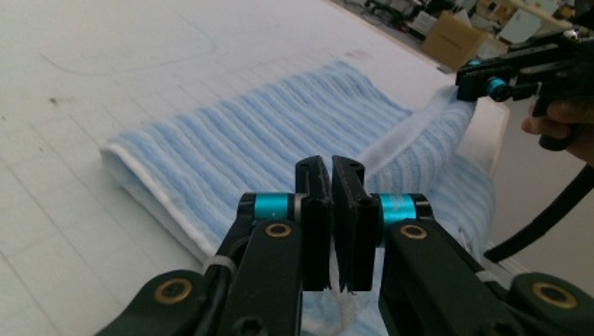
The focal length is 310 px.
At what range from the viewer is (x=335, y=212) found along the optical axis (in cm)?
9.3

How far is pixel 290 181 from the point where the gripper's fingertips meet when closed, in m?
0.09

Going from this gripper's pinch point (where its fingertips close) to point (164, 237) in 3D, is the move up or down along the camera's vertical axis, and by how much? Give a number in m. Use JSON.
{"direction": "down", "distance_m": 0.027}

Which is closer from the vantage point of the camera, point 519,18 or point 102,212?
point 102,212

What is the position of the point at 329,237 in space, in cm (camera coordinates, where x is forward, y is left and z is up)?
(8.2, -0.9, -1.9)

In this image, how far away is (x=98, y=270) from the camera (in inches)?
5.18

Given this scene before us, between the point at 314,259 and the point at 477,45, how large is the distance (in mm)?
3061

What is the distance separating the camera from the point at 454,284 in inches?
2.14

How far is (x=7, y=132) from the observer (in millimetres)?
164

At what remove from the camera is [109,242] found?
0.14m

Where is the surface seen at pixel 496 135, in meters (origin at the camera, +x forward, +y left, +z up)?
(0.390, -0.257, 0.043)

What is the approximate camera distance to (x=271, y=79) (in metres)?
0.30

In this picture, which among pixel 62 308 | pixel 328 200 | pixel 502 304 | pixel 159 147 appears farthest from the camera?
pixel 159 147

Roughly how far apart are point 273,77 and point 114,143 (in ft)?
0.57

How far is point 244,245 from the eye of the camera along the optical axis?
74mm

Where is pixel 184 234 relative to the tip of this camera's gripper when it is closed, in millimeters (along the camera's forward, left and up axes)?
(42, 67, -27)

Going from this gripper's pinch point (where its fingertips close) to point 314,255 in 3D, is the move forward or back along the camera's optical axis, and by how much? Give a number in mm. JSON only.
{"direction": "back", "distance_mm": 31}

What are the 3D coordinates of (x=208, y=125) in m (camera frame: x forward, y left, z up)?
(0.219, 0.064, 0.031)

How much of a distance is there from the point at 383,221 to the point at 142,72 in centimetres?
23.2

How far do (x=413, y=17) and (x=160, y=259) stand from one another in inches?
146.27

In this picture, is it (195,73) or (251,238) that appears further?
(195,73)

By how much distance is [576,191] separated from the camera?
10.25 inches

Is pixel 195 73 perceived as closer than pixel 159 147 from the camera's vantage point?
No

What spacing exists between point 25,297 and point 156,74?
176 mm

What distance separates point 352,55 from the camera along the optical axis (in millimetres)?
415

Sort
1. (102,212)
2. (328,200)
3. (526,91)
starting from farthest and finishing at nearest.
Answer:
(526,91), (102,212), (328,200)

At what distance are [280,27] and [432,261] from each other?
398 mm
